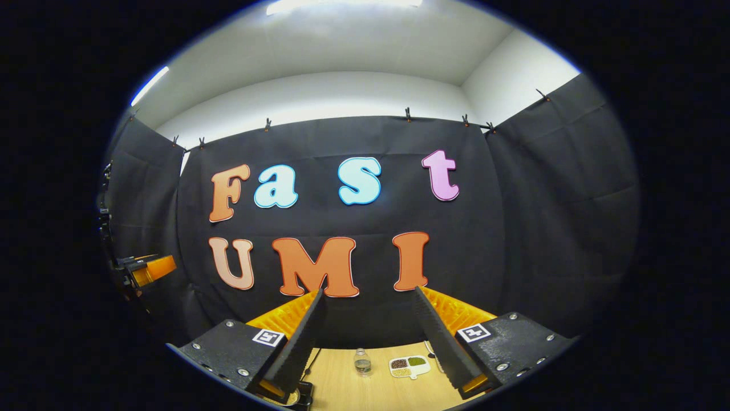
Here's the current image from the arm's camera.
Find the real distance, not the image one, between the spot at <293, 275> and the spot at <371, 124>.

roughly 0.827 meters

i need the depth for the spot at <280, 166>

0.729 meters from the camera.

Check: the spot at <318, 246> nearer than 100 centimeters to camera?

Yes

